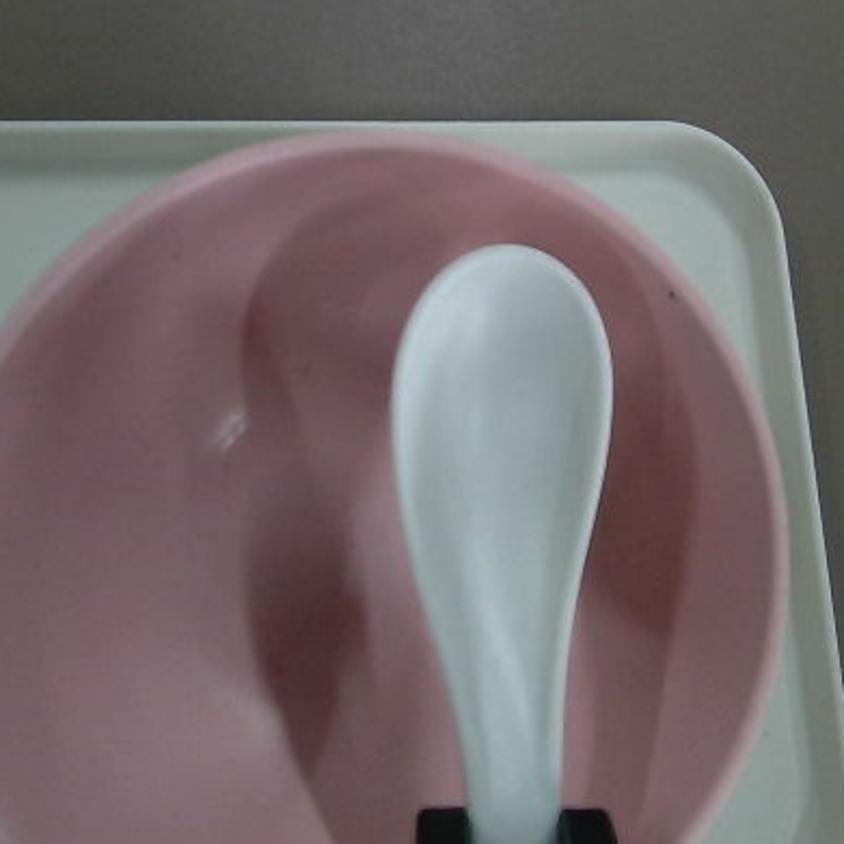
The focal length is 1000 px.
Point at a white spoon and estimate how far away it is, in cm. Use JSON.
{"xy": [504, 363], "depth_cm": 16.1}
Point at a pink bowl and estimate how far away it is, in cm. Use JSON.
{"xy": [173, 644], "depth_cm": 19.1}
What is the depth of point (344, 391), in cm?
21.5
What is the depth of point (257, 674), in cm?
20.2
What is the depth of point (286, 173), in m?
0.163
